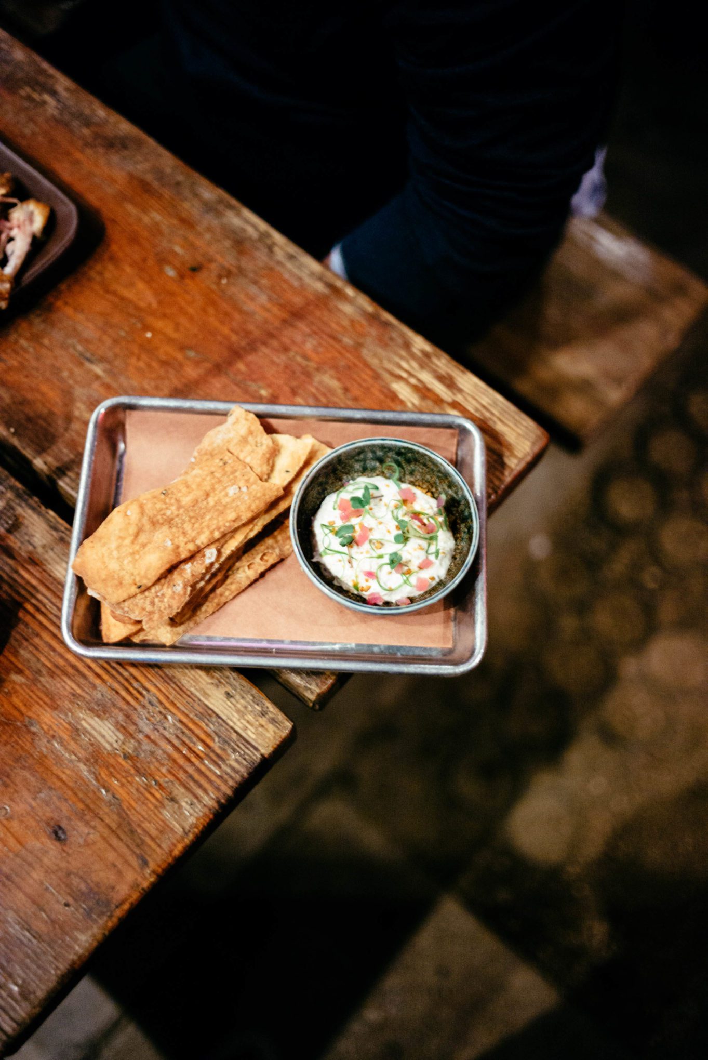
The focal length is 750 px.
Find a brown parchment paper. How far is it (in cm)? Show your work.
Location: (283, 581)
Edge pixels: (127, 412), (445, 648)
Apparent size = sqrt((445 - 127)^2 + (648 - 412)^2) = 396 px
True size ≈ 23.3 cm
Distance = focal length * true size / apparent size = 750 * 23.3 / 396 = 44.1 cm
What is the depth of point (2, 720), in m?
0.438
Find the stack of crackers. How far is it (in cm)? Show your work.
Location: (196, 532)
Edge pixels: (101, 623), (308, 437)
Apparent size = sqrt((308 - 101)^2 + (623 - 437)^2) = 278 px
True size ≈ 15.8 cm
Distance = focal length * true size / apparent size = 750 * 15.8 / 278 = 42.6 cm
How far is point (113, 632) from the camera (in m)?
0.424
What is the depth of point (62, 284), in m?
0.529
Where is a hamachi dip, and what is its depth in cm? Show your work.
Location: (384, 539)
Edge pixels: (316, 514), (450, 563)
Apparent size = sqrt((450 - 316)^2 + (563 - 514)^2) = 143 px
True size ≈ 8.2 cm
Distance = focal length * true size / apparent size = 750 * 8.2 / 143 = 43.0 cm
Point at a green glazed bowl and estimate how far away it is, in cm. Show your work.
Location: (413, 474)
Edge pixels: (293, 506), (477, 516)
Apparent size = sqrt((477 - 293)^2 + (516 - 506)^2) = 184 px
True size ≈ 10.8 cm
Distance = focal length * true size / apparent size = 750 * 10.8 / 184 = 44.0 cm
